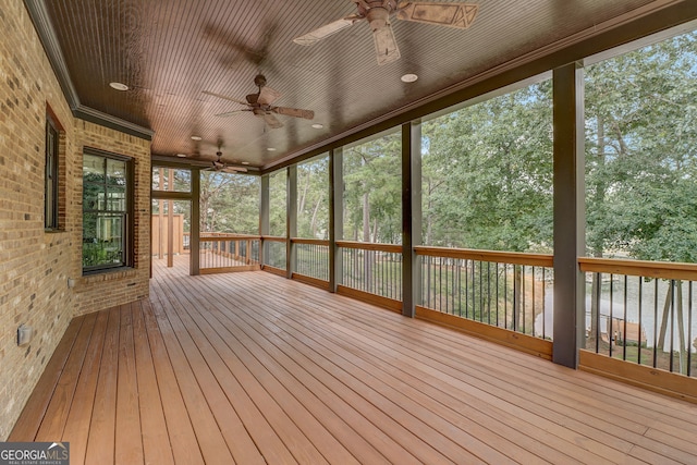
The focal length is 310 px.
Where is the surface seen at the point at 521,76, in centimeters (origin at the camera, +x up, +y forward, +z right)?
(158, 313, 175)

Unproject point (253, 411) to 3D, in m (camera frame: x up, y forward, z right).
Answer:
(-1.19, 2.06, -0.63)

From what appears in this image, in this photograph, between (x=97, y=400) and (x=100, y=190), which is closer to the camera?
(x=97, y=400)

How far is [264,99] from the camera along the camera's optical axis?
343 cm

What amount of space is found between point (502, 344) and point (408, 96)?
3.14 m

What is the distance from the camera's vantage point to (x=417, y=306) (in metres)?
4.24

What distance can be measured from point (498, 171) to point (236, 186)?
13009mm

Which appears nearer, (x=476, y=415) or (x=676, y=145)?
(x=476, y=415)

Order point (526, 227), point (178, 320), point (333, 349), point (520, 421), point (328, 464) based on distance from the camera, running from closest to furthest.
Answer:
1. point (328, 464)
2. point (520, 421)
3. point (333, 349)
4. point (178, 320)
5. point (526, 227)

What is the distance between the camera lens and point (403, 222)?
173 inches

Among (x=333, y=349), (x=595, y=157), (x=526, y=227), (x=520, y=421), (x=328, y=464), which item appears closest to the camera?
(x=328, y=464)

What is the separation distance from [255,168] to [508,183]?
251 inches

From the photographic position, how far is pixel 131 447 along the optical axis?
172cm

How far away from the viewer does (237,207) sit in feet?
52.3

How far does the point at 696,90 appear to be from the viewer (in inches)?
154

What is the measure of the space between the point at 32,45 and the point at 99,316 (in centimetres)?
338

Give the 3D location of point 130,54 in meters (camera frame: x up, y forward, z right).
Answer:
(1.72, 2.99, -2.11)

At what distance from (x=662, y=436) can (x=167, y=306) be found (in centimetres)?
554

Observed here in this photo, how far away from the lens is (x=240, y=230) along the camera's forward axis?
16203 mm

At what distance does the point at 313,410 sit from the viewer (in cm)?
208

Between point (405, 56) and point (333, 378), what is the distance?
10.0 ft

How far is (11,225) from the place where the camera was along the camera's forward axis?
195 centimetres

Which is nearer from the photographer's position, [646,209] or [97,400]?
[97,400]
